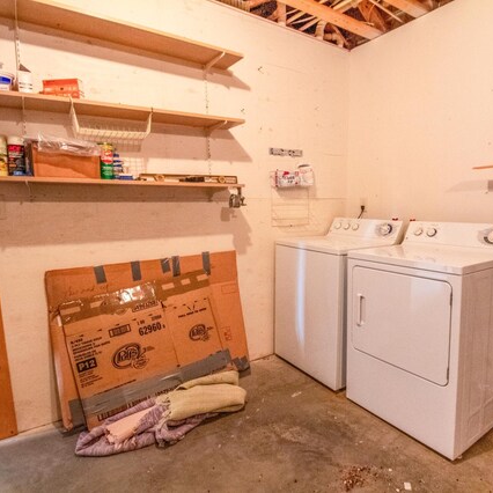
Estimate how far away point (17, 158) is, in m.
1.66
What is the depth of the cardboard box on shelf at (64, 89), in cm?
174.2
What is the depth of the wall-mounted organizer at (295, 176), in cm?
270.5
